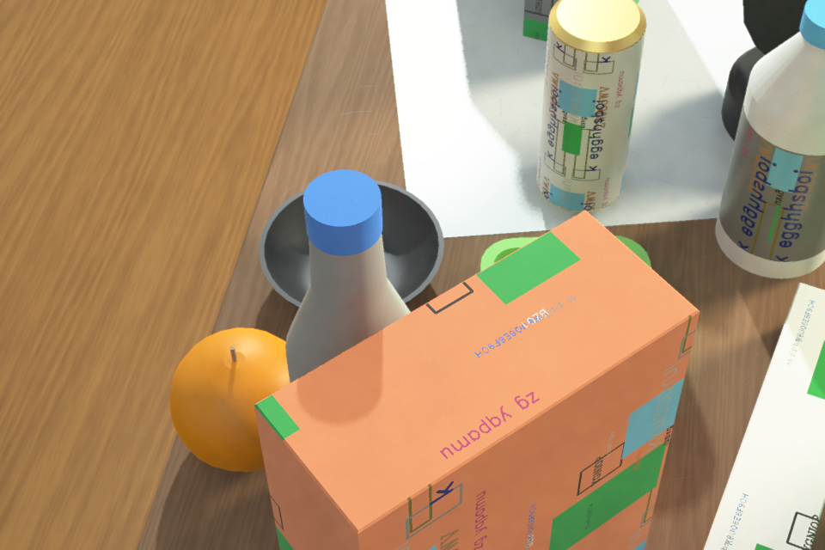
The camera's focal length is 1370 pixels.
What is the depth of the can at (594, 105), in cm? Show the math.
True span ~ 5.1 cm
Edge pixels: (542, 101), (633, 108)
Span in the image = sqrt((633 - 542)**2 + (108 - 101)**2) = 91 px
Distance = focal length * true span / span in the image = 1370 * 5.1 / 91 = 76.8 cm
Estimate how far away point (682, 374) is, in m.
0.557
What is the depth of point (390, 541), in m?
0.487
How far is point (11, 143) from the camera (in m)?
2.024
